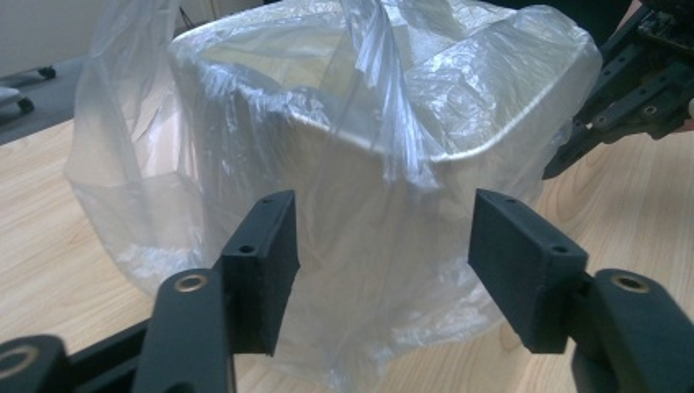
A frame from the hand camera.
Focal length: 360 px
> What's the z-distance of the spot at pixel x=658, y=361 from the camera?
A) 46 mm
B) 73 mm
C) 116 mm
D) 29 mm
A) 46 mm
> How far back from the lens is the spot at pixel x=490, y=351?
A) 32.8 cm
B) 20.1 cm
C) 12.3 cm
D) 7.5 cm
B) 20.1 cm
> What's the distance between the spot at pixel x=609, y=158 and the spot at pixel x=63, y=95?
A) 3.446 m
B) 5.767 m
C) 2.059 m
C) 2.059 m
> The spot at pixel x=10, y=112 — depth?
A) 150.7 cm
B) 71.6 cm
A) 150.7 cm
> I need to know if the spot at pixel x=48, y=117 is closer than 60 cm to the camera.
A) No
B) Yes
A) No
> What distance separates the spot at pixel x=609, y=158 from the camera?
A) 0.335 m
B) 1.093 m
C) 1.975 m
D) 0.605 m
A) 0.335 m
